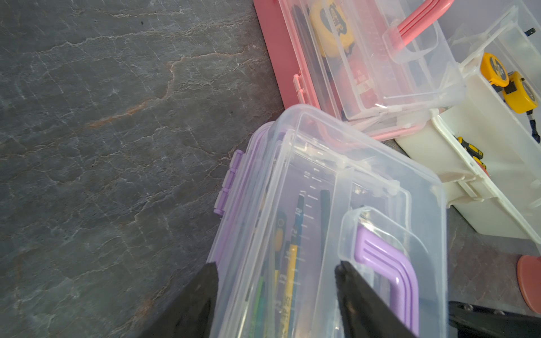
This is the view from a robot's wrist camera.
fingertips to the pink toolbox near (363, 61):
7.2 inches
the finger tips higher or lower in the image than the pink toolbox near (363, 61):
lower
